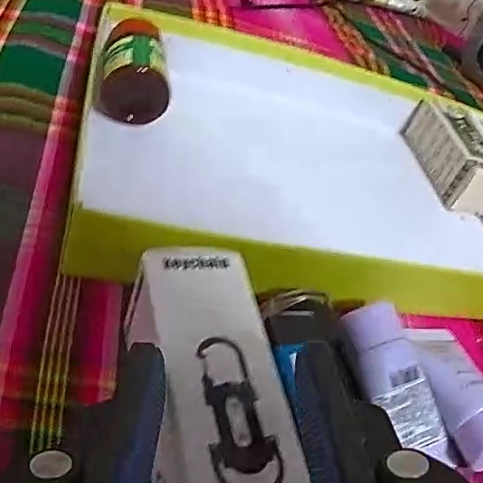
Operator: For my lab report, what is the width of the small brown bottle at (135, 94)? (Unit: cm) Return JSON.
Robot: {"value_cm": 3.1}
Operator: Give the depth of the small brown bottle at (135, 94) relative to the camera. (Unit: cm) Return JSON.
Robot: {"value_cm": 24.2}
